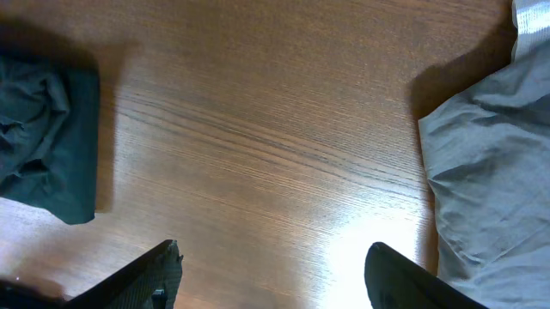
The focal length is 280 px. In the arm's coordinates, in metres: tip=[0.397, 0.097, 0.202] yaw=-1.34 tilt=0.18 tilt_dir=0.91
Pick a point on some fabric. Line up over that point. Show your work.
Fabric: pixel (48, 91)
Going straight down, the gripper lands at: (296, 129)
Gap right in the image: about -0.252 m
Gap up in the image: about 0.041 m
Image right, in the arm's axes = (cos(yaw), sin(yaw)) = (cos(-1.34), sin(-1.34)) = (0.229, -0.973)
Image up, in the arm's axes = (-sin(yaw), cos(yaw)) = (0.973, 0.229)
Move = gap right * image right + gap up * image up = -0.252 * (0.229, -0.973) + 0.041 * (0.973, 0.229) = (-0.018, 0.255) m
New position = tip + move = (0.397, 0.097) + (-0.018, 0.255) = (0.379, 0.352) m
Length of the move = sqrt((-0.018)^2 + 0.255^2) = 0.256 m
Already lined up (within 0.02 m)? 0.256 >= 0.02, so no
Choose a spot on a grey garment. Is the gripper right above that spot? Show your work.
Grey garment: pixel (485, 131)
Going straight down, the gripper lands at: (296, 129)
Gap right in the image: about 0.163 m
Gap up in the image: about 0.011 m
Image right, in the arm's axes = (cos(yaw), sin(yaw)) = (cos(-1.34), sin(-1.34)) = (0.229, -0.973)
Image up, in the arm's axes = (-sin(yaw), cos(yaw)) = (0.973, 0.229)
Move = gap right * image right + gap up * image up = 0.163 * (0.229, -0.973) + 0.011 * (0.973, 0.229) = (0.048, -0.156) m
New position = tip + move = (0.397, 0.097) + (0.048, -0.156) = (0.445, -0.059) m
Length of the move = sqrt(0.048^2 + (-0.156)^2) = 0.163 m
Lined up (within 0.02 m)? 0.163 >= 0.02, so no
